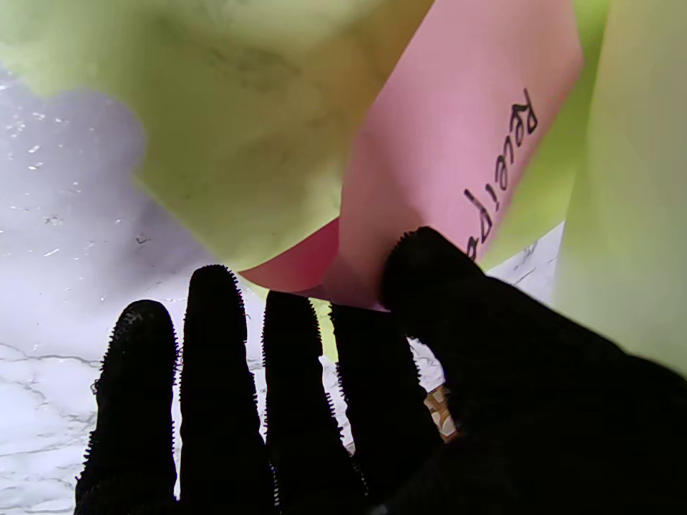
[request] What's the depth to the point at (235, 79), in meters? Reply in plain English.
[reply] Measured from the camera, the point at (235, 79) is 0.121 meters away.
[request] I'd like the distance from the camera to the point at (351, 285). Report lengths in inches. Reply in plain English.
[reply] The distance from the camera to the point at (351, 285) is 3.7 inches.
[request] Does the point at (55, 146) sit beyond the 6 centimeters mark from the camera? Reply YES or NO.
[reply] YES.
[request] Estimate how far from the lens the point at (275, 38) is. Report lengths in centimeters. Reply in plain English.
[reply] From the lens, the point at (275, 38) is about 12.0 centimeters away.
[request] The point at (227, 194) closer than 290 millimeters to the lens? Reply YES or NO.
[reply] YES.
